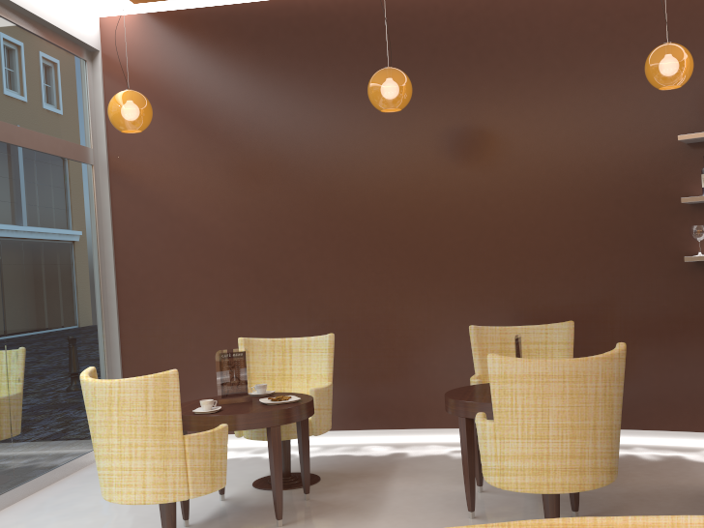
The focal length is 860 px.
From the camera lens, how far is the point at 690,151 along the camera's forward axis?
625 cm

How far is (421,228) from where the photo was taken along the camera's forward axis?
711cm

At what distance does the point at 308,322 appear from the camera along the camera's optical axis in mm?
7333

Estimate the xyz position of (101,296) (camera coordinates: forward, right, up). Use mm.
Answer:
(7492, -2168, -282)

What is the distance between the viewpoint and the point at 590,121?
662cm

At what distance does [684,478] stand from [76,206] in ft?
16.7

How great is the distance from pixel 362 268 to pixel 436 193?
2.90 feet

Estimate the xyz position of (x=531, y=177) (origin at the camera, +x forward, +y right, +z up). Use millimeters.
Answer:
(6813, 1431, 690)

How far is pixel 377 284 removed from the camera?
721cm

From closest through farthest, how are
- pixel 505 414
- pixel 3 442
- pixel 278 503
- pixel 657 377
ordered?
pixel 505 414, pixel 278 503, pixel 3 442, pixel 657 377

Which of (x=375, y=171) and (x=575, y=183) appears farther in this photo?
(x=375, y=171)

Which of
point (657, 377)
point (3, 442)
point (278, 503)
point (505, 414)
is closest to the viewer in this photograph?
point (505, 414)

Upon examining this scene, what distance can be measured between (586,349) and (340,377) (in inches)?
80.8

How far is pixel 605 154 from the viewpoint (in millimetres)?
6569

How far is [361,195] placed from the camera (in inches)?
285

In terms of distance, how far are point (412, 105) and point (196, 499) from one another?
11.7ft

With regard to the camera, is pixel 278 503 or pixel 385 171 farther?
pixel 385 171

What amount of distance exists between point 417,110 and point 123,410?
3.87m

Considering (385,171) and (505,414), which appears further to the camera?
(385,171)

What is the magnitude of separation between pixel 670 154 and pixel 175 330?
432 centimetres

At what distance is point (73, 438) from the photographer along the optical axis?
6.82 metres

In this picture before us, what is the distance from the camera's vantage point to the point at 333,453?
22.6 ft

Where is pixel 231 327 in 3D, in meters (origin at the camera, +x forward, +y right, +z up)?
(7.45, -1.04, -0.55)
